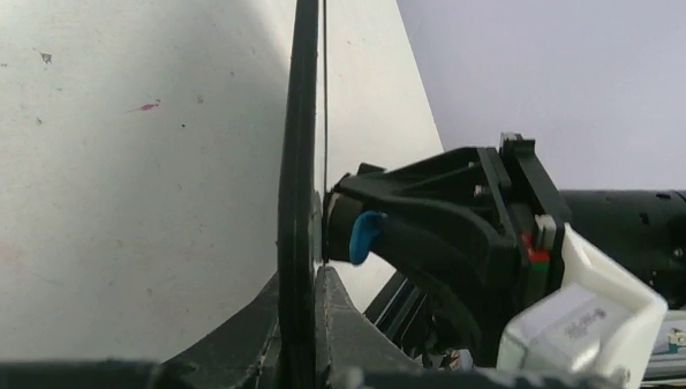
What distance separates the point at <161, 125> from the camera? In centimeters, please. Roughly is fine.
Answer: approximately 27 cm
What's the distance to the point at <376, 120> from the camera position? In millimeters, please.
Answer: approximately 540 mm
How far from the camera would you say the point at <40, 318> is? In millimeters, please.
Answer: approximately 188 mm
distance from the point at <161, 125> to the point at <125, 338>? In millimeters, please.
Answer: approximately 115 mm
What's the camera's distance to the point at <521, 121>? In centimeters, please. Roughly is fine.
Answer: approximately 72 cm
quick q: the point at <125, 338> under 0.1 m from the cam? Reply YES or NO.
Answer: NO
